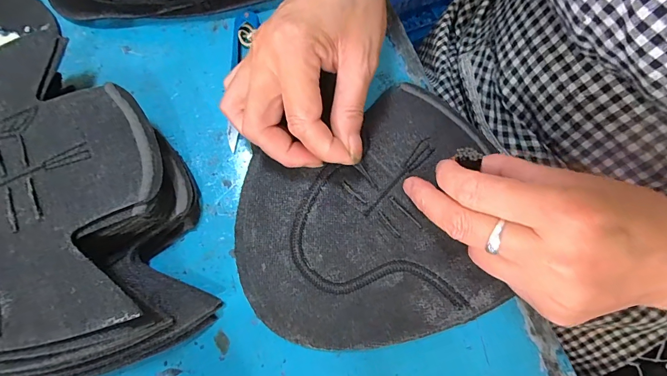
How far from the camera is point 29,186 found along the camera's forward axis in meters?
0.192

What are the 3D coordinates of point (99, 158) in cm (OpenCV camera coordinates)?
(-13.7, -1.8, 20.3)

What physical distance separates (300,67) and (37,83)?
172mm

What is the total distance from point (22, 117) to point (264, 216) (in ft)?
0.510

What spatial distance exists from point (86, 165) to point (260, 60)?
118 millimetres

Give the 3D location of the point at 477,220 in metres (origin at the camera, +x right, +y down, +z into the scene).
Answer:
(0.071, 0.016, 0.172)

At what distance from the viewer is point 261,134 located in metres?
0.201

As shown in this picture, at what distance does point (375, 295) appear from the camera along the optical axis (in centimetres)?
20.7

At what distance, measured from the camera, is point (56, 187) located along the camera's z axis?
0.193m

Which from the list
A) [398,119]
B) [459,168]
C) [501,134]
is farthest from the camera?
[501,134]

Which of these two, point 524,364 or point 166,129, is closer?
point 524,364

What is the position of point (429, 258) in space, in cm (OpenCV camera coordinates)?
(5.9, 4.3, 21.1)

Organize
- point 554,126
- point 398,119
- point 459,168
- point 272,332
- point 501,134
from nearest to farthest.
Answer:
point 459,168 < point 272,332 < point 398,119 < point 554,126 < point 501,134

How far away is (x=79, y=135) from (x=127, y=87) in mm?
70

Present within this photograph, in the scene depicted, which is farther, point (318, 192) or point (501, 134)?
point (501, 134)

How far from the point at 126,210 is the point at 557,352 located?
10.30 inches

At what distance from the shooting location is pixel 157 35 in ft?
0.887

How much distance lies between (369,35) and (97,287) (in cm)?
19.7

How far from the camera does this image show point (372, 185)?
0.225m

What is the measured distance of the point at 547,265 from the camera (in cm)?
15.5

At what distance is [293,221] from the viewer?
22.0cm

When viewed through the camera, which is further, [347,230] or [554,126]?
[554,126]

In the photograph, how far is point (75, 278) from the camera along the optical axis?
0.581ft
